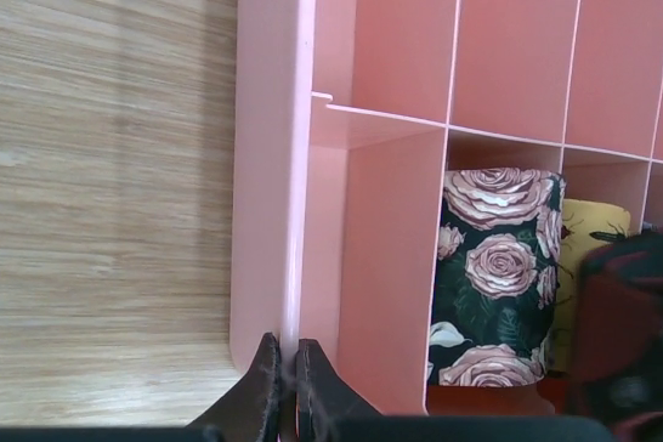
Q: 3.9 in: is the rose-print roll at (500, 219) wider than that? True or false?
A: false
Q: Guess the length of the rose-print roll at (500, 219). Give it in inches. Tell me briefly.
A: The length of the rose-print roll at (500, 219) is about 3 in.
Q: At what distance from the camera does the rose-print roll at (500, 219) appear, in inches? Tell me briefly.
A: The distance between the lens and the rose-print roll at (500, 219) is 6 in.
